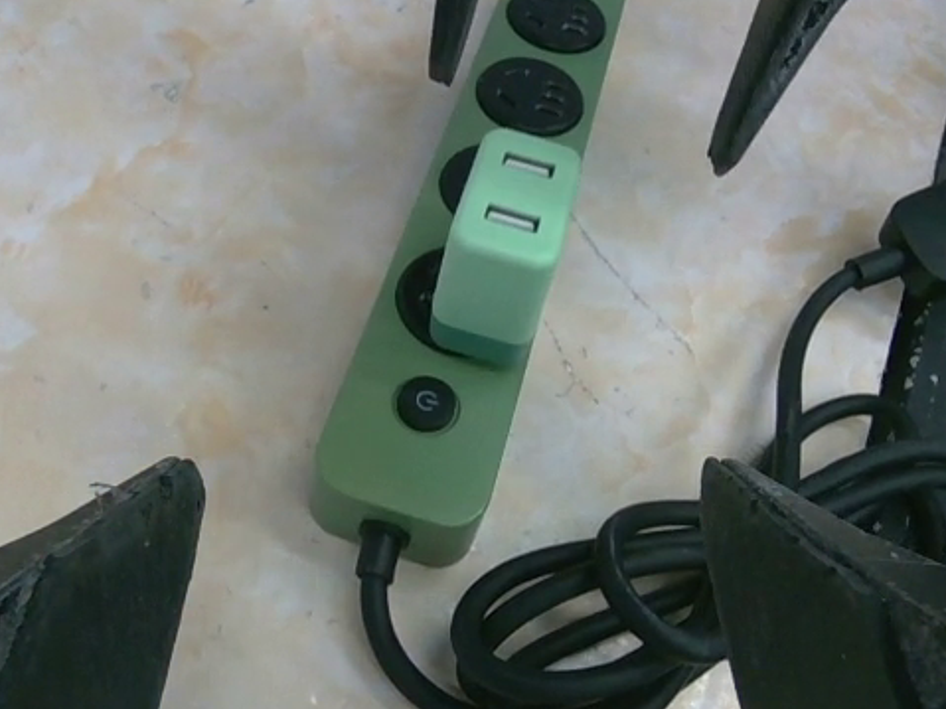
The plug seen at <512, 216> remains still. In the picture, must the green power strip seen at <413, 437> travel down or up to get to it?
up
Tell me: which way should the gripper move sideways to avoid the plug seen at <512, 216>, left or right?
left
